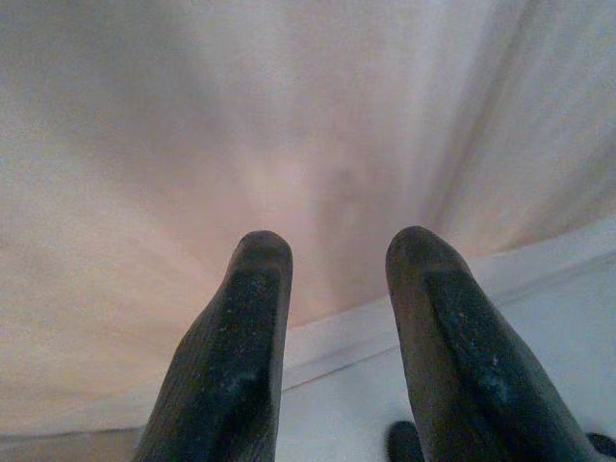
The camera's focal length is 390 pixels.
1. From where this photo was taken, how far away is point (396, 63) in centimeters? Digits only.
15.5
2. Taking point (8, 247) as the reference, how far behind it is point (397, 152) in depth in centimeters? Digits only.
4.4
3. Point (347, 106) — depth in centimeters? Digits only.
16.7
4. What's the 3D distance point (396, 63) to point (347, 106) in centimeters? Digits only.
2.6
5. How far from the camera would you say point (296, 202) is in centimeters? Digits only.
21.7
6. Along the viewing direction, how far away is point (98, 206) in centimeters? Digits only.
16.6
7. Tell me the distance from the camera to point (429, 318). Report lengths in centimeters. Digits only.
6.7
8. If you measured straight from point (296, 202) to point (397, 152) with a ruler, what would you get in centimeters? Digits only.
6.2
